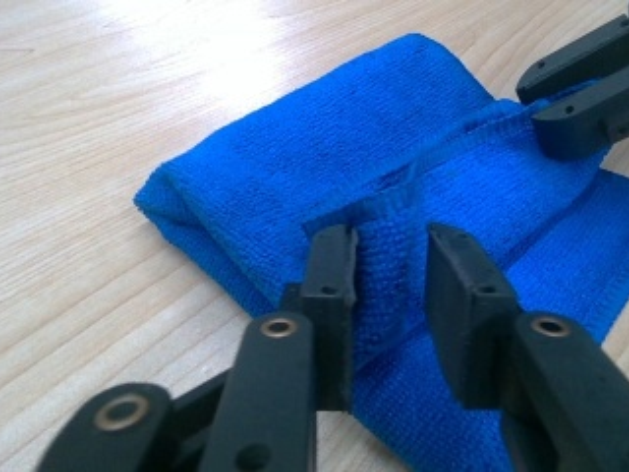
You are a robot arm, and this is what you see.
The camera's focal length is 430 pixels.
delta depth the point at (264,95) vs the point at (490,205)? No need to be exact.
The difference in camera distance, the point at (264,95) minus the point at (490,205), is 9 cm.
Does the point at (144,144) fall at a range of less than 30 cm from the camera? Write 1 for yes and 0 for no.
1
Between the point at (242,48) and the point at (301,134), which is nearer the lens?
Comparing the point at (301,134) with the point at (242,48), the nearer to the camera is the point at (301,134).
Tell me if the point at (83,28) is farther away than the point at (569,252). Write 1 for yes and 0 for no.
1
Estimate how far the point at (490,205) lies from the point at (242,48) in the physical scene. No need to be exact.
As the crow flies, the point at (242,48) to the point at (490,205) is 17 cm.
